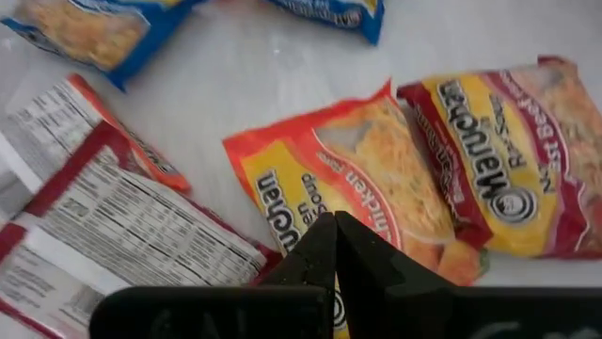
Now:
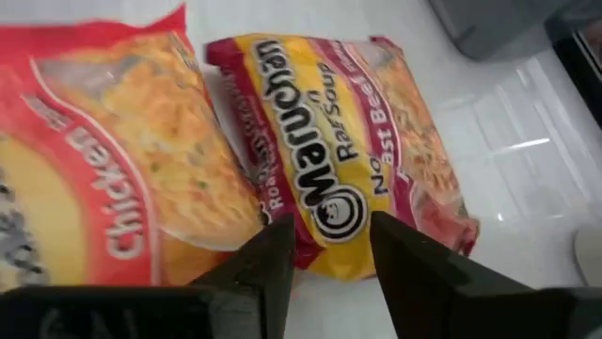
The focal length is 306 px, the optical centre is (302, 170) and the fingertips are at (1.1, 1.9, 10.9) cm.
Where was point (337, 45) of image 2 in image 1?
[505, 76]
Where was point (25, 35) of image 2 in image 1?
[305, 119]
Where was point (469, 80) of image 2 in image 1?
out of view
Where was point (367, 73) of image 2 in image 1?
[534, 96]
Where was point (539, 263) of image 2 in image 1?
out of view
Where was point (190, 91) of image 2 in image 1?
[404, 140]
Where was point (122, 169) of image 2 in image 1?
[373, 193]
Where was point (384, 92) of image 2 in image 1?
[551, 110]
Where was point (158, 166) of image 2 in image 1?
[393, 191]
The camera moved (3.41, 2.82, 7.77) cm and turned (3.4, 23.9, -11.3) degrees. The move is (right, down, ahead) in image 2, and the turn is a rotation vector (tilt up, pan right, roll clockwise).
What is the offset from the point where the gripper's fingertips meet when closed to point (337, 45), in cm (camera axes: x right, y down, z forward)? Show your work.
In image 1: (505, 76)
Lens distortion: small
Without the rotation = (505, 76) rotated by (-3.4, -23.9, 11.3) degrees = (363, 132)
Disparity in y = 132 − 45 = 87 px
Pixels from centre = 132 − 170 = -38 px
Depth = (focal length × move down − pixels from centre × move ahead) / disparity = (306 × 2.82 − (-38) × 7.77) / 87 = (862.92 − (-295.26)) / 87 = 1158.18 / 87 = 13.3 cm
Right of the camera = (x − centre x) × depth / focal length = (337 − 302) × 13.3 / 306 = 1.5 cm
Down from the camera = (y − centre y) × depth / focal length = (45 − 170) × 13.3 / 306 = -5.4 cm
Offset = (right, down, depth) − fingertips = (1.5, -5.4, 13.3) − (1.1, 1.9, 10.9) = (0.4, -7.3, 2.4) cm
Would closing now pinch that exact spot? no
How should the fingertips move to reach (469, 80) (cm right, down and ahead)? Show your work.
In image 1: out of view, so can't triangulate
Estimated depth ≈ 23.4 cm
Right of the camera = (x − centre x) × depth / focal length = (469 − 302) × 23.4 / 306 = 12.8 cm
Down from the camera = (y − centre y) × depth / focal length = (80 − 170) × 23.4 / 306 = -6.9 cm
Offset = (right, down, depth) − fingertips = (12.8, -6.9, 23.4) − (1.1, 1.9, 10.9) = (11.7, -8.8, 12.5) cm
Would closing now pinch that exact spot? no
